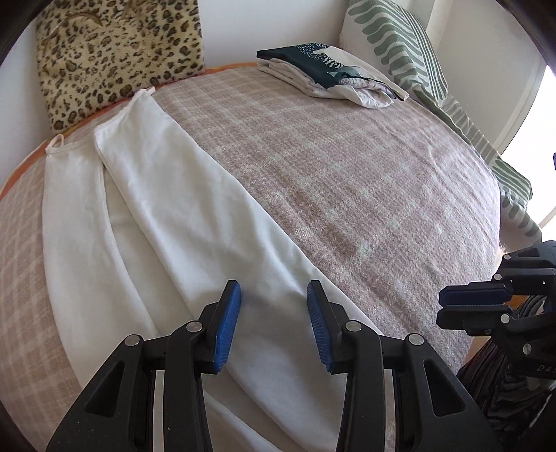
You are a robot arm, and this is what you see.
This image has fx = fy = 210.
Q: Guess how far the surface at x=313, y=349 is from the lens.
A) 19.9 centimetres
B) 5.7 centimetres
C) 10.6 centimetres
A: C)
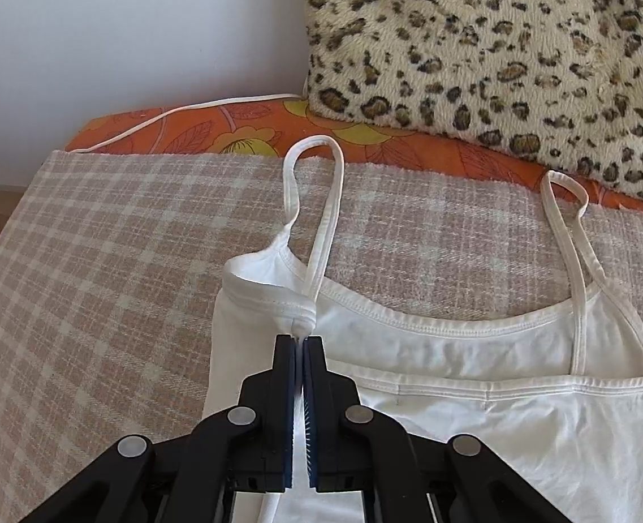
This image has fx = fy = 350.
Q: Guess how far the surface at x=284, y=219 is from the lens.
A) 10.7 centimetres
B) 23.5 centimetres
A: B)
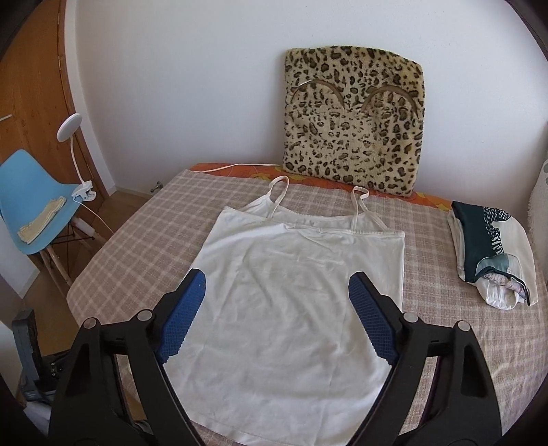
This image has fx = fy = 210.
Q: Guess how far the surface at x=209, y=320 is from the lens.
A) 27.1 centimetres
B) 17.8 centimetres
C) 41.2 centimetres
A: A)
